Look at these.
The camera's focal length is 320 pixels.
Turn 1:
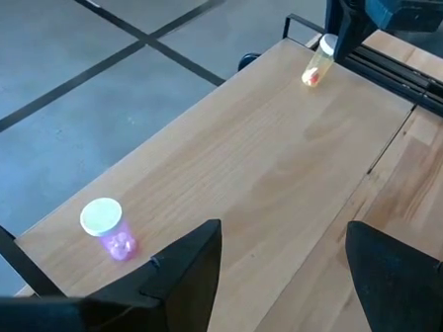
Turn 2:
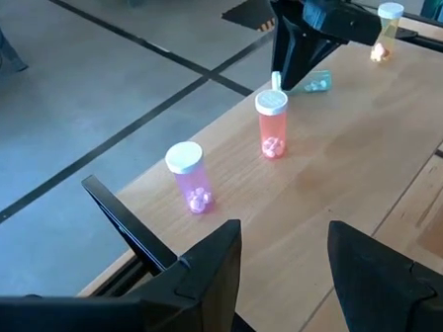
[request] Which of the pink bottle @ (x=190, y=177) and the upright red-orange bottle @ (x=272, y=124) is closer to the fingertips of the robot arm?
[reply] The answer is the pink bottle.
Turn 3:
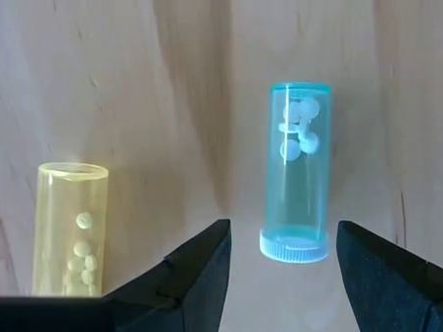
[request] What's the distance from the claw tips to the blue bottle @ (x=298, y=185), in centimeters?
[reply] Approximately 2cm.
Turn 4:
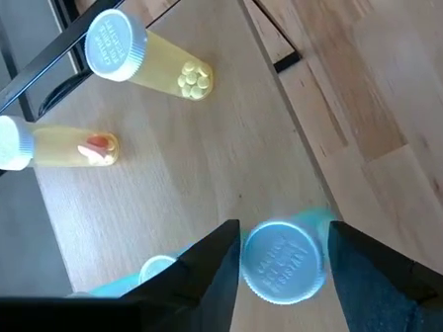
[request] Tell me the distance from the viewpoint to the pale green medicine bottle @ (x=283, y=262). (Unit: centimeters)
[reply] Roughly 10cm from the viewpoint.
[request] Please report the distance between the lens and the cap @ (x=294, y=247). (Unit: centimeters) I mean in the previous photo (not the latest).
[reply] It's 11cm away.
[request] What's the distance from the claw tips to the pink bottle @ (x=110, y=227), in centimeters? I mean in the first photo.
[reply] 15cm, roughly.
